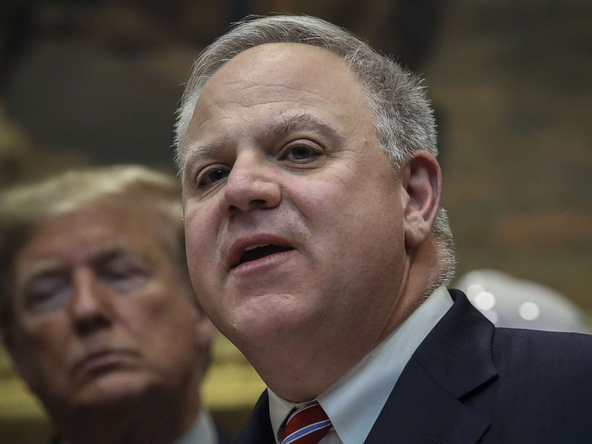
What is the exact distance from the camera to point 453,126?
6.66 metres

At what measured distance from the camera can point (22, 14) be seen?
579 cm

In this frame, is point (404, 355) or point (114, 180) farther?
point (114, 180)

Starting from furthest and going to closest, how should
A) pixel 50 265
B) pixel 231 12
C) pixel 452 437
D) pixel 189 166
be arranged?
1. pixel 231 12
2. pixel 50 265
3. pixel 189 166
4. pixel 452 437

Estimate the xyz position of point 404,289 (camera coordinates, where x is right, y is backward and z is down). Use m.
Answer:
(0.36, -2.51, 0.22)

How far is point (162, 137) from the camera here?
5613 mm

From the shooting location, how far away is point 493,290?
5.72 meters

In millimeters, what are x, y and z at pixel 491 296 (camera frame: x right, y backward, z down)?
(1437, -5574, 550)

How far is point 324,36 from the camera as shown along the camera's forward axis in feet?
8.94

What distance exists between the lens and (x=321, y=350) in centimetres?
234

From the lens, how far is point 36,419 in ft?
16.4

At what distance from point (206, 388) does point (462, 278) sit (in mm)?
2445

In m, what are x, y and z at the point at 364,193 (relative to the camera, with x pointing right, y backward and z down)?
(0.22, -2.39, -0.09)

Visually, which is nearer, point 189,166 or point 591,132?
point 189,166

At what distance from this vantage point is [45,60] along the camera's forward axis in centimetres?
580

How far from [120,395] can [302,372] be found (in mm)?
2172

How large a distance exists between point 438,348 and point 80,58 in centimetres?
441

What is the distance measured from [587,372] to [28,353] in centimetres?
349

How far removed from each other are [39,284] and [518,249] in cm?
404

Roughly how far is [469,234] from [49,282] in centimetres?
368

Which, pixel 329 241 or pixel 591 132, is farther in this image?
pixel 591 132

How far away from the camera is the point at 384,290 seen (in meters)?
2.40

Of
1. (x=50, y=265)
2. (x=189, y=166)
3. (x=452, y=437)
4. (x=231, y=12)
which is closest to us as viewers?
(x=452, y=437)
